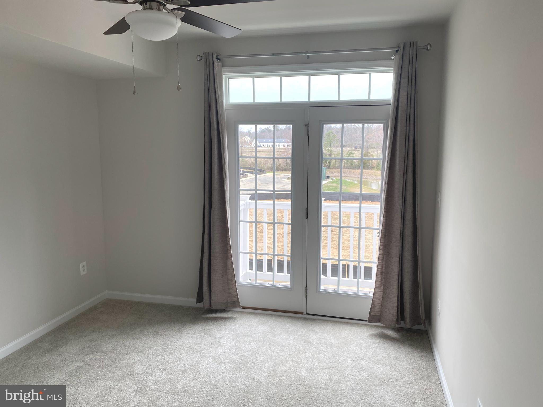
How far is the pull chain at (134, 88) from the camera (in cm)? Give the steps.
Edge pixels: (132, 30), (134, 95)
Physical size ≈ 34.2 cm
Apparent size = sqrt((134 - 132)^2 + (95 - 30)^2) = 65 px
Focal length ≈ 410 px
Depth = focal length * physical size / apparent size = 410 * 34.2 / 65 = 215.7 cm
